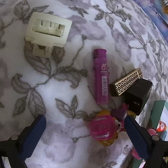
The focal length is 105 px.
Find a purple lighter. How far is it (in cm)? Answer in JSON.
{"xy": [100, 75], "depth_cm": 14.3}
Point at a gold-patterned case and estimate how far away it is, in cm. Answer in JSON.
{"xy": [125, 83], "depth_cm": 15.6}
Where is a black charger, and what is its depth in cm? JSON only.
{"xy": [139, 97], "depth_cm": 13.4}
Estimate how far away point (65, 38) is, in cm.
11.2
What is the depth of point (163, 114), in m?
0.241
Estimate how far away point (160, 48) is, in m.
0.268
